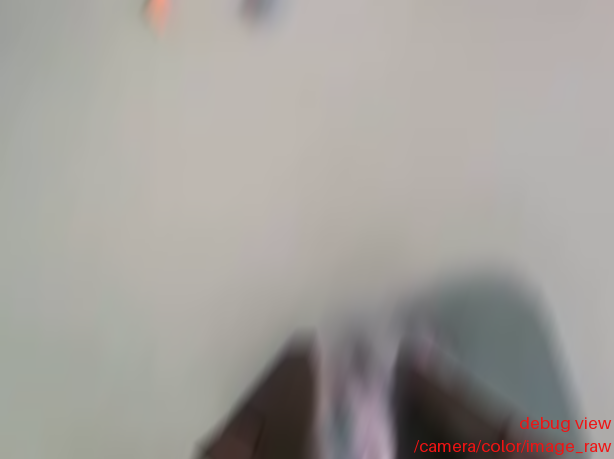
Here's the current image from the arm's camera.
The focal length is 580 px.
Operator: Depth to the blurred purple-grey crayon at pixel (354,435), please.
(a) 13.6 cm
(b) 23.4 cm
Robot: (b)
